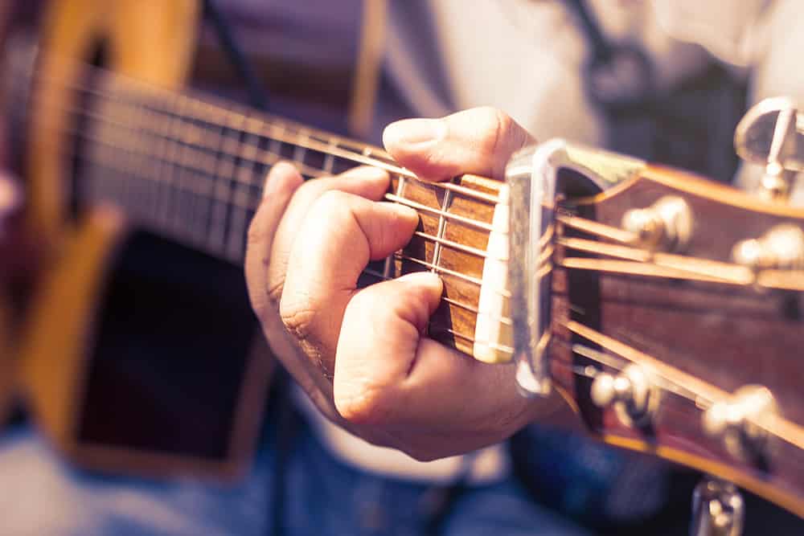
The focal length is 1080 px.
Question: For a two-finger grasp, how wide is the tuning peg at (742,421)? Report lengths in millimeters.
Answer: 14 millimeters

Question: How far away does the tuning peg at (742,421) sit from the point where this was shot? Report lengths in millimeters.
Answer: 209 millimeters

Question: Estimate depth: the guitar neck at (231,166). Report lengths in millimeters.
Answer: 358 millimeters

